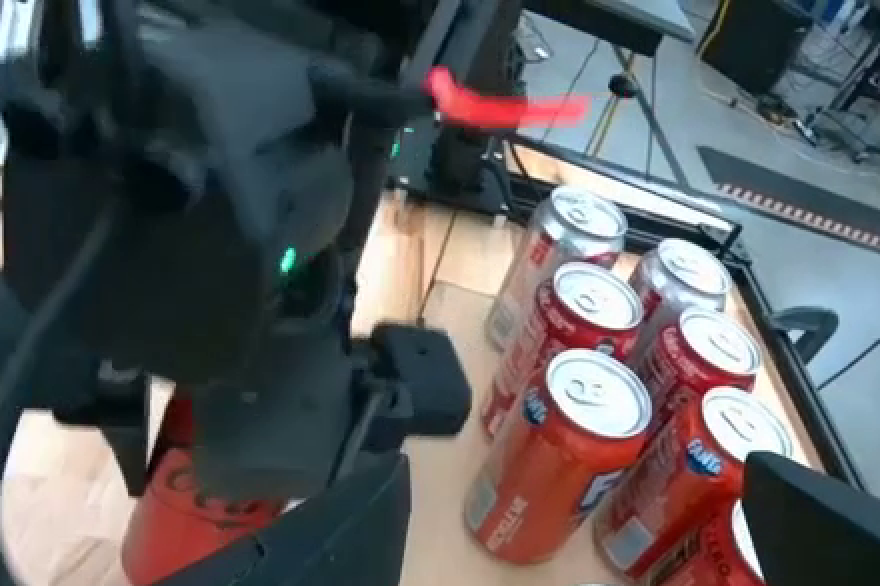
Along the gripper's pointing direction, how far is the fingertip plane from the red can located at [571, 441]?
6.6 inches
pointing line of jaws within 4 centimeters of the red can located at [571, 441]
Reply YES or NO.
NO
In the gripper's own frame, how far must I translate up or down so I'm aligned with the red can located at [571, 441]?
down 3.1 inches
